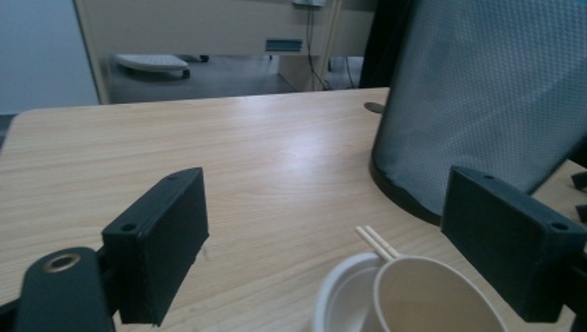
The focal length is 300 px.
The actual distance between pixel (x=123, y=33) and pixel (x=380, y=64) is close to 1.19 m.
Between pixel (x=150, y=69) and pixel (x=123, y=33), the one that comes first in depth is pixel (x=123, y=33).
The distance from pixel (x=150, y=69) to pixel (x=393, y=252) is 1.94 m.
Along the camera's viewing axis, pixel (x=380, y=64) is 1.52 m out.
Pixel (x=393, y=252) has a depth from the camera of 0.24 m.
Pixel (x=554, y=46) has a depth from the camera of 0.22 m.
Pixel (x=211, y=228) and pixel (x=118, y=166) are 0.14 m apart.
